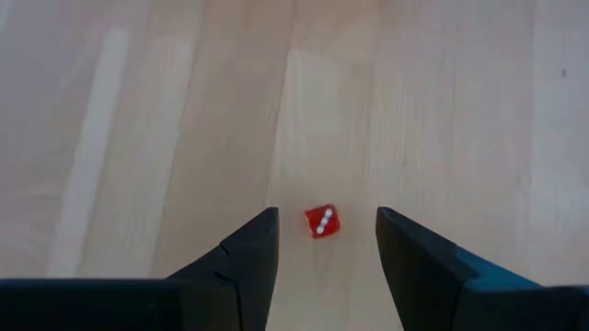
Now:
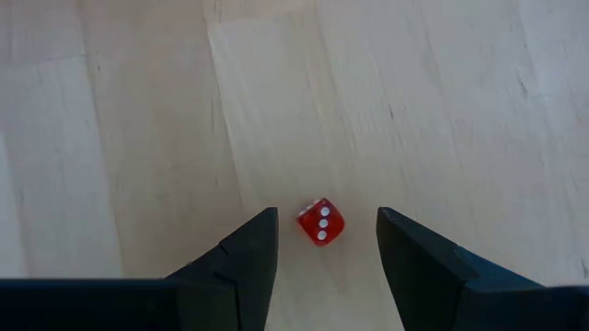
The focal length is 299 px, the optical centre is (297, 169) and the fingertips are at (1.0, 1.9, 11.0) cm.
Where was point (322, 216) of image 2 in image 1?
[324, 216]
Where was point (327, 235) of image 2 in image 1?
[323, 231]
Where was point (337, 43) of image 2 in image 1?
[382, 93]
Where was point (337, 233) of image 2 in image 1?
[333, 230]
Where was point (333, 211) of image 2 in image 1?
[334, 215]
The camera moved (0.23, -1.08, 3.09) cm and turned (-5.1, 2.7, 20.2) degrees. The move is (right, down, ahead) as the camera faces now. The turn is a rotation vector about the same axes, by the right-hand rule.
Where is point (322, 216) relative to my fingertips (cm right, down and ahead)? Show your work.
In image 1: (324, 216)
Lens distortion: small
With the camera's turn undone = (324, 216) rotated by (5.1, -2.7, -20.2) degrees = (320, 180)
Shift in y = 180 - 216 = -36 px
Pixels from centre = 180 - 169 = 11 px
Depth = (focal length · move down - pixels from centre · move ahead) / shift = (299 · (-1.08) - 11 · 3.09) / (-36) = (-322.92 - 33.99) / (-36) = -356.91 / (-36) = 9.9 cm
Right of the camera = (x - centre x) · depth / focal length = (322 - 297) · 9.9 / 299 = 0.8 cm
Down from the camera = (y - centre y) · depth / focal length = (216 - 169) · 9.9 / 299 = 1.6 cm
Offset = (right, down, depth) - fingertips = (0.8, 1.6, 9.9) - (1.0, 1.9, 11.0) = (-0.2, -0.3, -1.1) cm
Would the fingertips close on that exact spot? yes
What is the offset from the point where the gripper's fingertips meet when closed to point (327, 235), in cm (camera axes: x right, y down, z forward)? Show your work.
In image 1: (323, 231)
Lens distortion: small
With the camera's turn undone = (323, 231) rotated by (5.1, -2.7, -20.2) degrees = (324, 194)
Shift in y = 194 - 235 = -41 px
Pixels from centre = 194 - 169 = 25 px
Depth = (focal length · move down - pixels from centre · move ahead) / shift = (299 · (-1.08) - 25 · 3.09) / (-41) = (-322.92 - 77.25) / (-41) = -400.17 / (-41) = 9.8 cm
Right of the camera = (x - centre x) · depth / focal length = (327 - 297) · 9.8 / 299 = 1.0 cm
Down from the camera = (y - centre y) · depth / focal length = (235 - 169) · 9.8 / 299 = 2.2 cm
Offset = (right, down, depth) - fingertips = (1.0, 2.2, 9.8) - (1.0, 1.9, 11.0) = (0.0, 0.3, -1.2) cm
Would the fingertips close on that exact spot? yes
